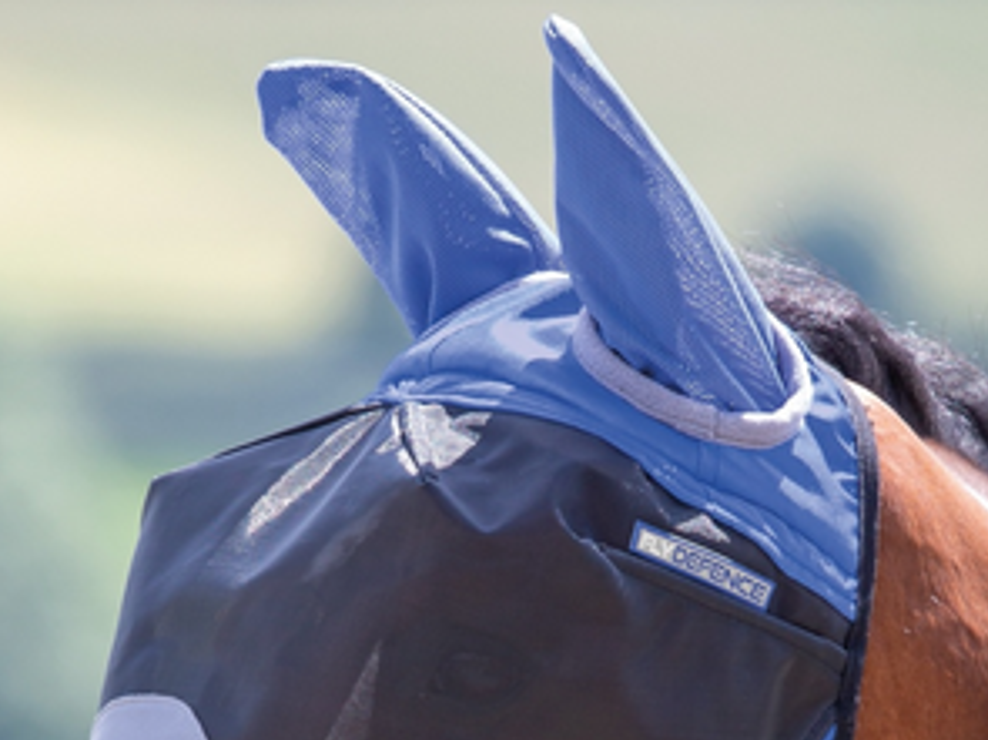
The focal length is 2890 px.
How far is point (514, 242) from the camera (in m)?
1.534
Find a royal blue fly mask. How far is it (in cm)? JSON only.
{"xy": [460, 728], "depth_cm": 132.5}
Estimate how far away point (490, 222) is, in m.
1.535
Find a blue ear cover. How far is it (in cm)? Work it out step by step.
Position in the image: (651, 246)
Endpoints: (547, 25), (738, 410)
Apparent size = √((738 − 547)² + (410 − 25)²) = 430 px
Physical size ≈ 19.8 cm
Depth = focal length × physical size ÷ apparent size = 2890 × 19.8 ÷ 430 = 133.1 cm
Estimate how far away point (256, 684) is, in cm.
133.4
